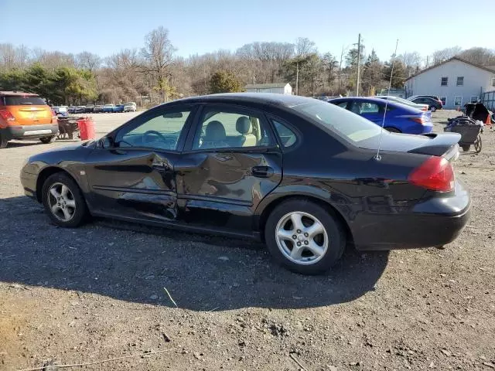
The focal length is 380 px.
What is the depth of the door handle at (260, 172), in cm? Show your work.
Opposite edges: (251, 171), (272, 171)
Real span ≈ 19.2 cm
Span in the image = 272 − 251 = 21 px
Depth = focal length × real span / span in the image = 380 × 19.2 / 21 = 347.4 cm
